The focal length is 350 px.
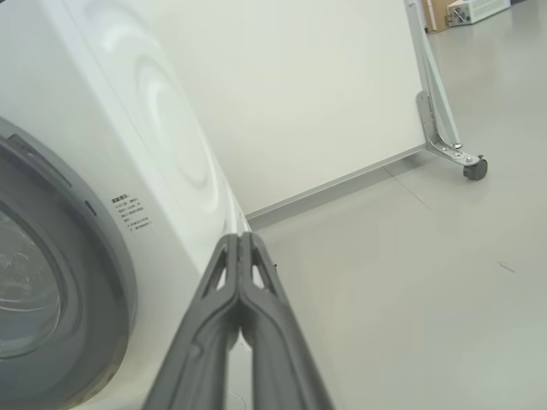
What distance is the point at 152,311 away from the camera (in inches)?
18.44

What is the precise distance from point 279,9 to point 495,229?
759 millimetres

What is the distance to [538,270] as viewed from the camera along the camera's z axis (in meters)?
0.699

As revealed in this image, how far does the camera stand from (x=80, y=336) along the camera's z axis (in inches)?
17.20

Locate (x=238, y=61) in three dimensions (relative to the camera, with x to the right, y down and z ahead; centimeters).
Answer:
(-10.0, -39.7, 98.1)

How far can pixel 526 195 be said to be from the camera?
0.897m

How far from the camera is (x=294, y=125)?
42.22 inches

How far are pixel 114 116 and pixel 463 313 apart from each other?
0.683 metres

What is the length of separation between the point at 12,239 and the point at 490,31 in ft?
8.986

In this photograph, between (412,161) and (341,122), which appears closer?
(341,122)

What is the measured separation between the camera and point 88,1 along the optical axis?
389 mm

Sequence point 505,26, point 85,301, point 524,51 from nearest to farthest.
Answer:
1. point 85,301
2. point 524,51
3. point 505,26

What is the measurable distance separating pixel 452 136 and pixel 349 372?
2.782 ft

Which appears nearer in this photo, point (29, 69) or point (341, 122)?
point (29, 69)

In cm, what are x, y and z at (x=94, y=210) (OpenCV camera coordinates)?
(-20.3, 0.6, 37.9)

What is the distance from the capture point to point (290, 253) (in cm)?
104.8

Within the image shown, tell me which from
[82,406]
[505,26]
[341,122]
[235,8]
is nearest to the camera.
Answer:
[82,406]

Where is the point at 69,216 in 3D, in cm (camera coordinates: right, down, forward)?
(-21.5, 1.2, 35.0)

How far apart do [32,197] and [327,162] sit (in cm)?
90.3

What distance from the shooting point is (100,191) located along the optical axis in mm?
394

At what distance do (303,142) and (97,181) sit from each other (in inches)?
30.92

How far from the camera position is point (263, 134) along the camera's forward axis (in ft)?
3.521

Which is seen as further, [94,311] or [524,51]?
[524,51]
